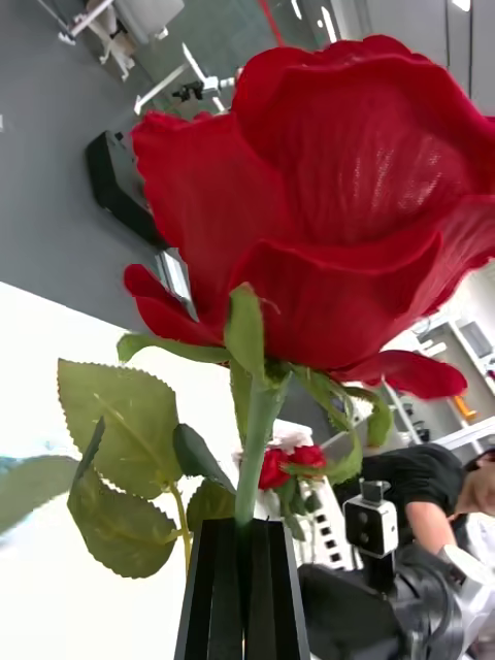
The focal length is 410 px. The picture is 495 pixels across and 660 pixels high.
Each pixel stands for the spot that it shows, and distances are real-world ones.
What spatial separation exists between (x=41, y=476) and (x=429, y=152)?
1.110ft

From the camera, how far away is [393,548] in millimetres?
347

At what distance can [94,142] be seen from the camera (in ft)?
8.67

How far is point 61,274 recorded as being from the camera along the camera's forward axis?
6.178 ft

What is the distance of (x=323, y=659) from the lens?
0.33m

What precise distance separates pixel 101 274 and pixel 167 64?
387.8 cm

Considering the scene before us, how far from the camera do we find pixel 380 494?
14.00 inches

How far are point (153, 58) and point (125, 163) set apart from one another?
2.90 metres

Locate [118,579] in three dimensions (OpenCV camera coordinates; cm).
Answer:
(-13.6, 26.6, 42.7)

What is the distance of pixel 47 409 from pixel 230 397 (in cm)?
50.5

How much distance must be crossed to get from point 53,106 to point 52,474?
9.817ft

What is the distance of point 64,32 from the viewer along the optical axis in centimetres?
342.1

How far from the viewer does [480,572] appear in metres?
0.41

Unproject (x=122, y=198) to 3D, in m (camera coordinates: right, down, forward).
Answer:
(-0.767, -0.822, 2.512)

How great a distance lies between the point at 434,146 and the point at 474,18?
165.57 inches

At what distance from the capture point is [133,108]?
13.411 ft

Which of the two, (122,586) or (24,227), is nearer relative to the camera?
(122,586)

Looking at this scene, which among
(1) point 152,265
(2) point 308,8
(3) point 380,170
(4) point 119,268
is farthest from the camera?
(2) point 308,8

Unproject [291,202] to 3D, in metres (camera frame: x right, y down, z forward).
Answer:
(0.009, -0.025, 0.080)

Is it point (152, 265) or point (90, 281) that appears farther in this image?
point (152, 265)

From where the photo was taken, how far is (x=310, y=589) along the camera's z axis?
34.3 cm

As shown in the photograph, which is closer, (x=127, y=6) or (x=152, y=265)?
(x=152, y=265)

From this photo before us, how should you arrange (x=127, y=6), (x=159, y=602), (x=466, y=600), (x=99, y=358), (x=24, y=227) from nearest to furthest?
1. (x=466, y=600)
2. (x=159, y=602)
3. (x=99, y=358)
4. (x=24, y=227)
5. (x=127, y=6)
